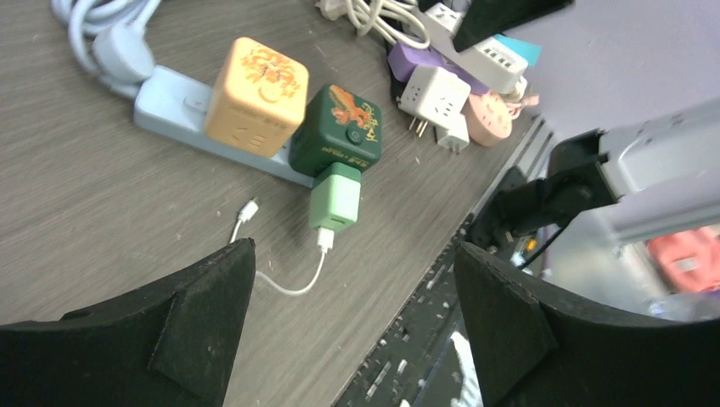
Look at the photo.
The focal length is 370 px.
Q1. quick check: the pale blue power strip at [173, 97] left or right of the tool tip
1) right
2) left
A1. 2

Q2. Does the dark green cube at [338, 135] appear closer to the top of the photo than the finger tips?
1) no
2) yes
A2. 2

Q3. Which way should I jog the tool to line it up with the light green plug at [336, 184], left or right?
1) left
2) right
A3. 1

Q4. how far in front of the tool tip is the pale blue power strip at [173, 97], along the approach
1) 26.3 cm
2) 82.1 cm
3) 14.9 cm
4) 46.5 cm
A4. 3

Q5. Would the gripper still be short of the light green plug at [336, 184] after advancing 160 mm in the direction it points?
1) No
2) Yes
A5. 1

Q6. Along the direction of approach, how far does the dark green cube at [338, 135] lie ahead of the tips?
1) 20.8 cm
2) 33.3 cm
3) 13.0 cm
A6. 3

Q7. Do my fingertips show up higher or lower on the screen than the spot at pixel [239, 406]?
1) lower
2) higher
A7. 2

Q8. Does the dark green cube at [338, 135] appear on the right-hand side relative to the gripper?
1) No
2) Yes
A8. 1

